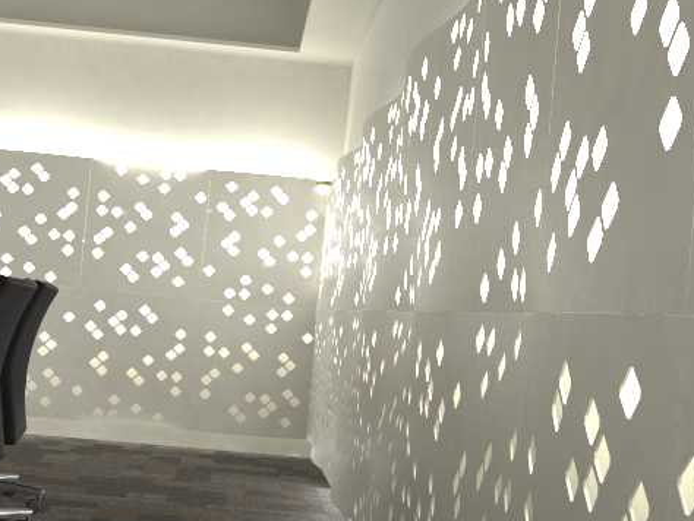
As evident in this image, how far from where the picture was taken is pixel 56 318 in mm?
6399

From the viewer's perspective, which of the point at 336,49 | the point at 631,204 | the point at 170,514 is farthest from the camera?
the point at 336,49

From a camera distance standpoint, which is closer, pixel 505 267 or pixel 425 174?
pixel 505 267

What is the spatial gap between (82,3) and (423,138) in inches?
158

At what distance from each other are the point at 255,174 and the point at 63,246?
102 centimetres

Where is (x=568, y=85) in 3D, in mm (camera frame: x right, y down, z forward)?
(285, -225, 1681)

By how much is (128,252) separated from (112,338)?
1.43 feet

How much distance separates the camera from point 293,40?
6.69 meters

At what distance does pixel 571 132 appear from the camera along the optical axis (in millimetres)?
1625

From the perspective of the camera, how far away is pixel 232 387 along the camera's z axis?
6.45 metres

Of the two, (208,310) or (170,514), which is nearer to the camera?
(170,514)

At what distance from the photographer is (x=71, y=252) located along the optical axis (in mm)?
6554

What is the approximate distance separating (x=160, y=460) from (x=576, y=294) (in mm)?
4682

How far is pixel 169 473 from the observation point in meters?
5.50

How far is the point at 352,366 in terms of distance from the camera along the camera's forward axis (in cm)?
445

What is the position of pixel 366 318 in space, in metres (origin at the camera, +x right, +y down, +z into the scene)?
(0.06, 0.17, 3.80)

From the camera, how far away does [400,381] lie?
3150mm

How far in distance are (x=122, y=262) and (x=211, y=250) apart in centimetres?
45

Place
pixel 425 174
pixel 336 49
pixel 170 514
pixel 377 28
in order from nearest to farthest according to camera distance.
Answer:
pixel 425 174, pixel 170 514, pixel 377 28, pixel 336 49

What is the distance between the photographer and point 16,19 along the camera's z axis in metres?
6.34

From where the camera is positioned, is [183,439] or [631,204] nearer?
[631,204]

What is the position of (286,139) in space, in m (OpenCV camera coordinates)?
(-0.31, -0.62, 6.67)

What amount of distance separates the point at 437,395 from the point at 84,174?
429 centimetres
